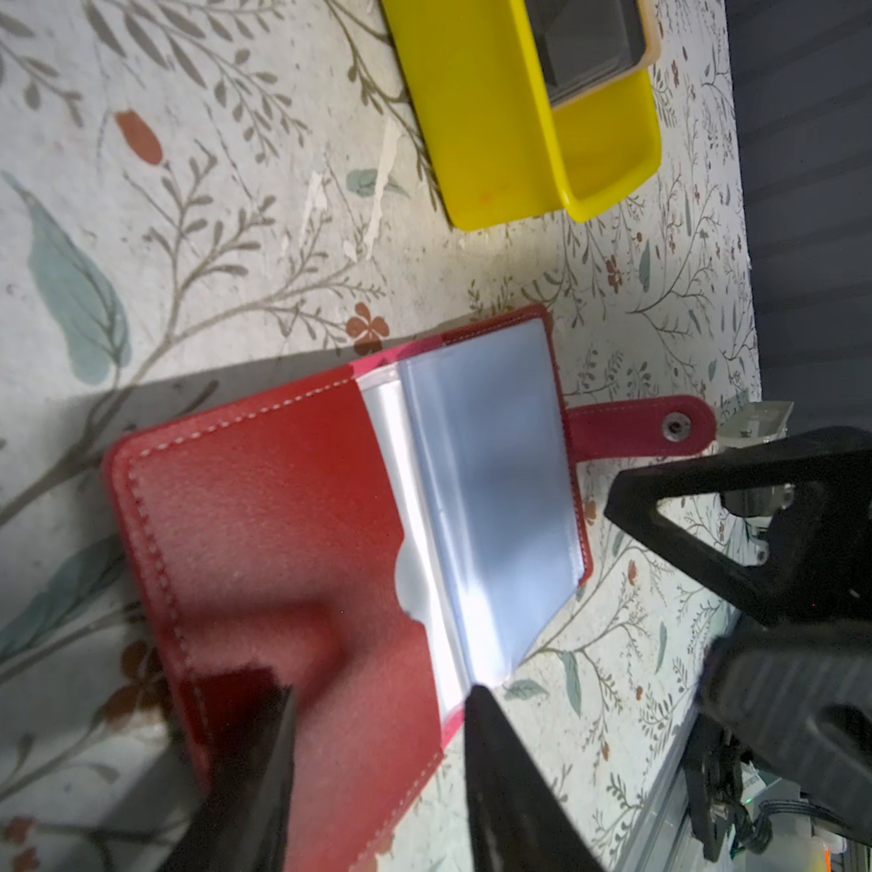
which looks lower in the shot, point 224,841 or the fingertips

point 224,841

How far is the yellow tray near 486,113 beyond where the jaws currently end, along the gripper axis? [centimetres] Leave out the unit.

8.8

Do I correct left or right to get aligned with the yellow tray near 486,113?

right

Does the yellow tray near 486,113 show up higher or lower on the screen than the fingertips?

higher

